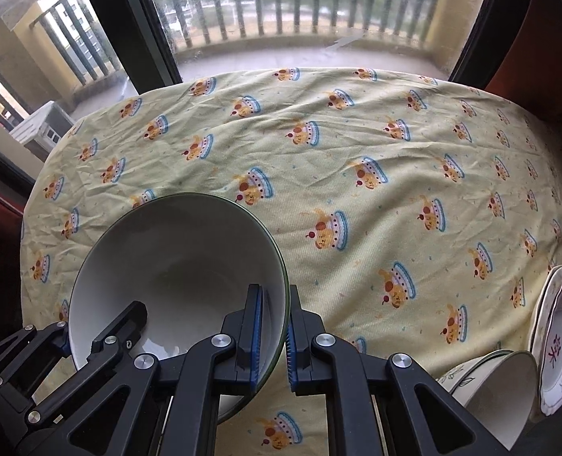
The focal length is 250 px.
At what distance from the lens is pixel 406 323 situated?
0.189 metres

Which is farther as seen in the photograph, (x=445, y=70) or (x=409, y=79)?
(x=445, y=70)

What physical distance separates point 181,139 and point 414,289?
0.296m

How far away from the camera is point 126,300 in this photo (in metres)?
0.130

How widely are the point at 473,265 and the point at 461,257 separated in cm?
2.0

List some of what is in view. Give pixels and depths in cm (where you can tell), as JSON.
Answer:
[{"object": "patterned white bowl", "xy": [490, 380]}, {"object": "cake-print tablecloth", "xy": [353, 136], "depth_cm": 25.8}]

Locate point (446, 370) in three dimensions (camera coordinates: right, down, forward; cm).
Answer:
(16.2, 13.6, 16.9)

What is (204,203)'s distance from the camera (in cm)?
13.2

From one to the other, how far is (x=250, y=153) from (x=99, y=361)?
0.226 m

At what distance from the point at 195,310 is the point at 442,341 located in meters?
0.219

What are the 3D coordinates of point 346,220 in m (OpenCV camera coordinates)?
(0.060, -0.007, 0.221)

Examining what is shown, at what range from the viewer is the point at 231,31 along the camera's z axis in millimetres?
1448

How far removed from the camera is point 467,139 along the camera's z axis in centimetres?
26.2

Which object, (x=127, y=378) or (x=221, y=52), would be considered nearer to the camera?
(x=127, y=378)

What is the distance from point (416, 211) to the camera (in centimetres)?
22.6

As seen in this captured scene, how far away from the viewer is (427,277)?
203 mm

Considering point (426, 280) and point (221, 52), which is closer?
point (426, 280)

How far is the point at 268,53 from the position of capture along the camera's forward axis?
1476 millimetres
